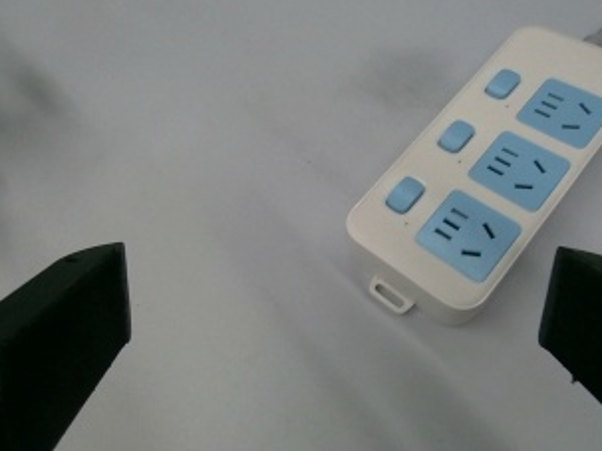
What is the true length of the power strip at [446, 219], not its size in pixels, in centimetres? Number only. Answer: 17.3
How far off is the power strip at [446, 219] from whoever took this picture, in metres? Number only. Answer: 0.193
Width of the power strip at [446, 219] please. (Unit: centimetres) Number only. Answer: 6.9
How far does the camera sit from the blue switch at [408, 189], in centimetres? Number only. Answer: 20.2
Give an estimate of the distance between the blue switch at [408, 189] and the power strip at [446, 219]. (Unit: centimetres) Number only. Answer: 2.2
